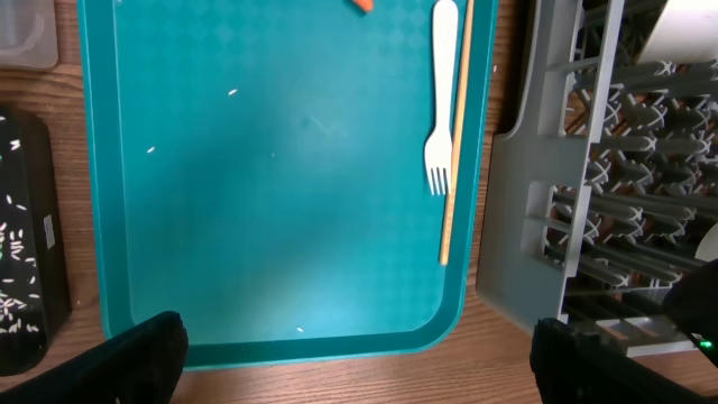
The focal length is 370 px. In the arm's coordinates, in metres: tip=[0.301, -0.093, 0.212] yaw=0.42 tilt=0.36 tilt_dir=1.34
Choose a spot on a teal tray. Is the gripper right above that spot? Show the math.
Teal tray: pixel (267, 212)
Going straight down, the gripper lands at: (299, 199)
Gap right in the image ≈ -0.026 m
Gap up in the image ≈ -0.011 m
Image right, in the arm's axes = (cos(yaw), sin(yaw)) = (cos(0.42), sin(0.42)) = (0.913, 0.408)
Image up, in the arm's axes = (-sin(yaw), cos(yaw)) = (-0.408, 0.913)
Move = gap right × image right + gap up × image up = -0.026 × (0.913, 0.408) + (-0.011) × (-0.408, 0.913) = (-0.019, -0.021) m
New position = tip + move = (0.301, -0.093) + (-0.019, -0.021) = (0.282, -0.114) m
Length of the move = √((-0.019)² + (-0.021)²) = 0.028 m
Lined up (within 0.02 m)? 0.028 ≥ 0.02, so no
